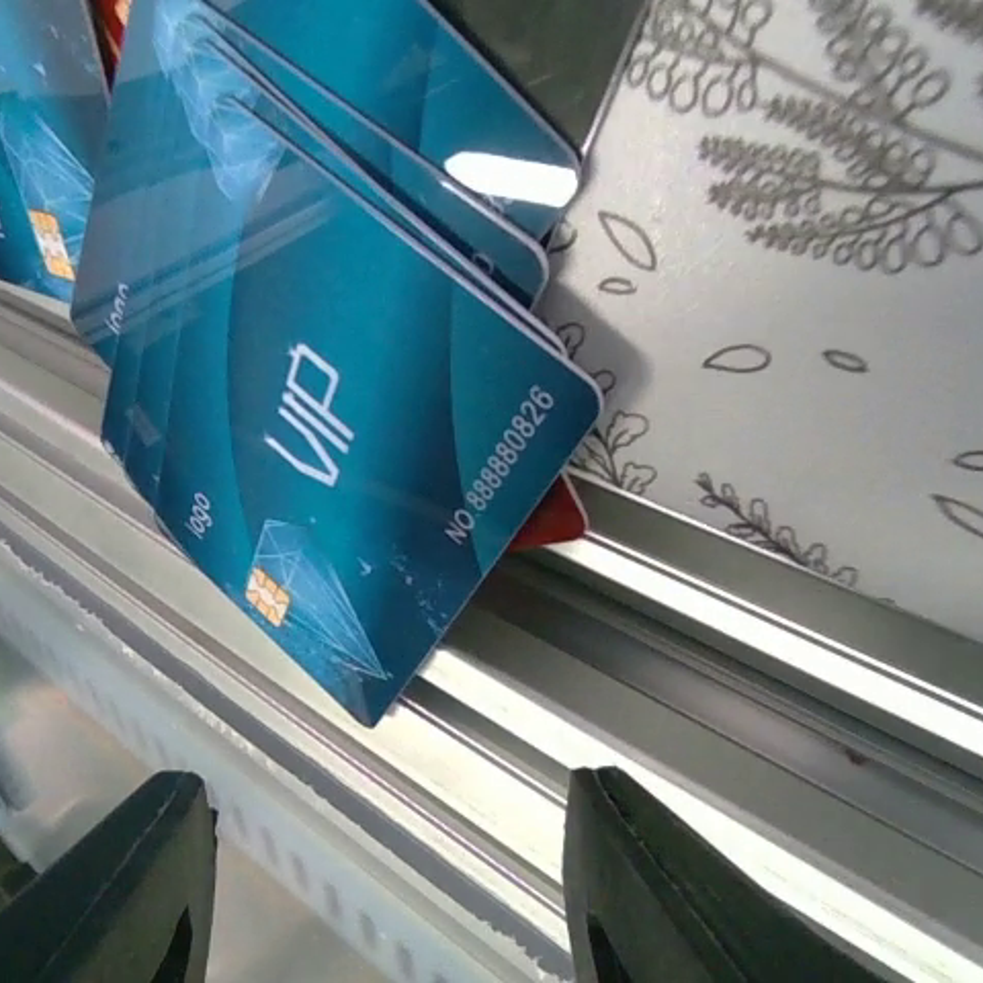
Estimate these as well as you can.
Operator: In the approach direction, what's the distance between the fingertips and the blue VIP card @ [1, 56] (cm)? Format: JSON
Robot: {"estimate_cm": 6}
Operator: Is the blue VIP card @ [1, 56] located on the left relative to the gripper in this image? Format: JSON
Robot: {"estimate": true}
